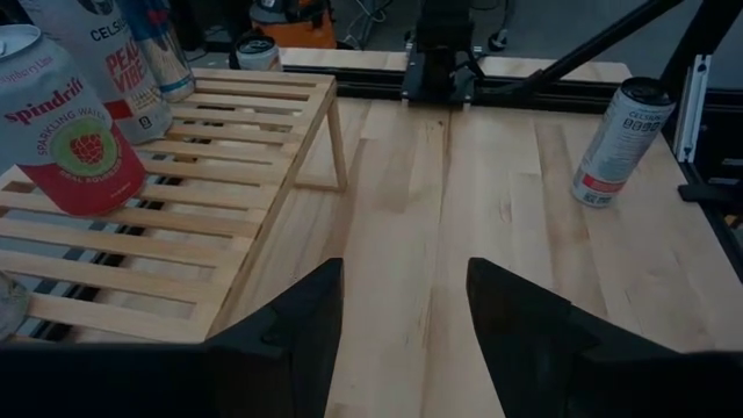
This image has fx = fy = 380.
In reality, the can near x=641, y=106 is 0.06 metres wide.
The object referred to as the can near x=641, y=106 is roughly 0.16 metres long.
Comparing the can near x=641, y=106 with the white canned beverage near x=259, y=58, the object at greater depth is the white canned beverage.
